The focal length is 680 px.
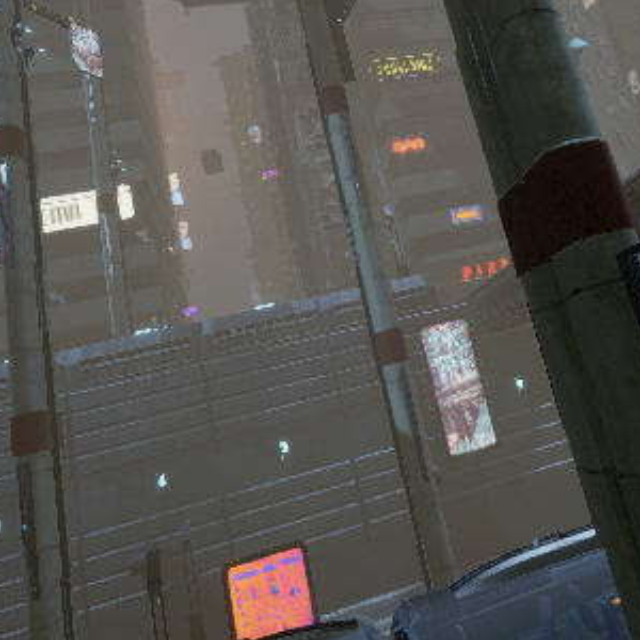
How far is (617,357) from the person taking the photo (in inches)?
279

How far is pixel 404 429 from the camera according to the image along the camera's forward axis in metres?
22.4

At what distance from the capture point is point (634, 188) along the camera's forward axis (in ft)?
61.6

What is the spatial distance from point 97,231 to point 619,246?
146 feet

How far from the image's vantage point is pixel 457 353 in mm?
35624

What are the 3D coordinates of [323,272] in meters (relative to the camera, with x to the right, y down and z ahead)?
(0.42, -3.61, 48.93)

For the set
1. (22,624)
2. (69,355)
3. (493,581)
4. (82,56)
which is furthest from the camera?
(82,56)

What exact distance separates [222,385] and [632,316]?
95.0 ft

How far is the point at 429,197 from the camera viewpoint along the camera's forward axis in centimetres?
4726

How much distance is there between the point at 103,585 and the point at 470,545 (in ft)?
53.0

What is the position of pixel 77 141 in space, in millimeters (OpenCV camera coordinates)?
(-16200, -12416, 48105)

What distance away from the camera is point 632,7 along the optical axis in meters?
55.6

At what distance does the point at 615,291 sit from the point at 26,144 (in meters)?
21.8

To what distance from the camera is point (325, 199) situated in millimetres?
47979

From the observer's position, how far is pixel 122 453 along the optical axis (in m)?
34.2

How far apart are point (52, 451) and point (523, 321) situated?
66.8 feet

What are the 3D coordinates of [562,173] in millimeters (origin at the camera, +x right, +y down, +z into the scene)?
(2753, -1644, 7299)

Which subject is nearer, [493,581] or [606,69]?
[493,581]

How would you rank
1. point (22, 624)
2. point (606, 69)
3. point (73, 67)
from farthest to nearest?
point (606, 69), point (73, 67), point (22, 624)

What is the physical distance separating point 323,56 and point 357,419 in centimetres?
1815

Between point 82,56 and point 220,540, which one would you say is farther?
point 82,56

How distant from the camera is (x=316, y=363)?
3516cm

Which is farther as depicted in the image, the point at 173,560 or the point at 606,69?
the point at 606,69
